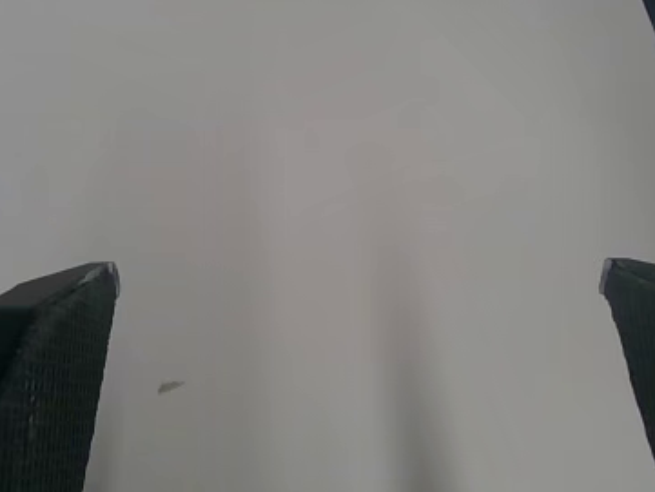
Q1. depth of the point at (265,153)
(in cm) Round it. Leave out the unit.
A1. 23

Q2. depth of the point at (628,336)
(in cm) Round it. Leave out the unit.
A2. 10

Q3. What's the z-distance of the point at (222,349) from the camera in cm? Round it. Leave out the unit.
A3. 19

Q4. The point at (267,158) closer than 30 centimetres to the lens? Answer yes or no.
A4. yes

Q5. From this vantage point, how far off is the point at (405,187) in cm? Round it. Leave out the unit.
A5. 22

